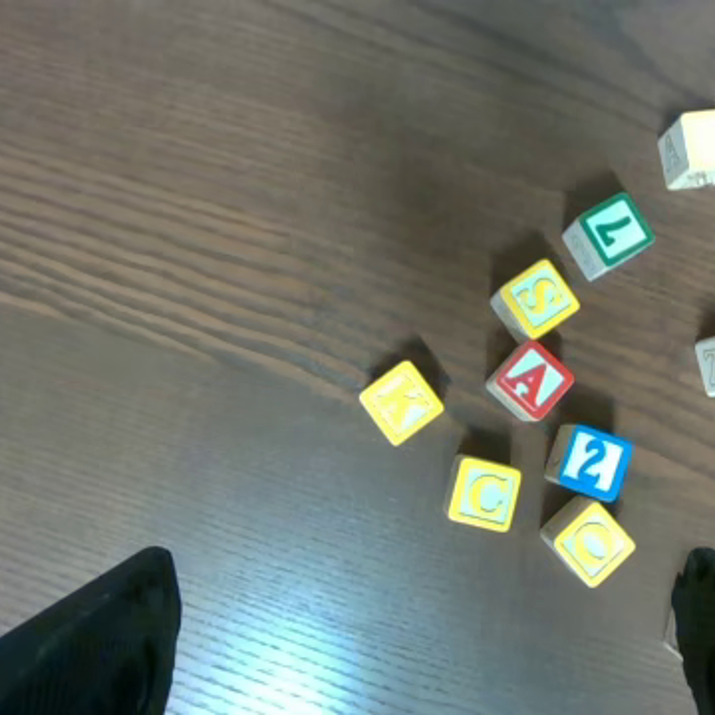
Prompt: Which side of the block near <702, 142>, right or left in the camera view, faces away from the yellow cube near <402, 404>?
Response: Right.

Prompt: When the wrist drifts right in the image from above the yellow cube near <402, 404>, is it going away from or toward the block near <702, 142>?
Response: Toward.

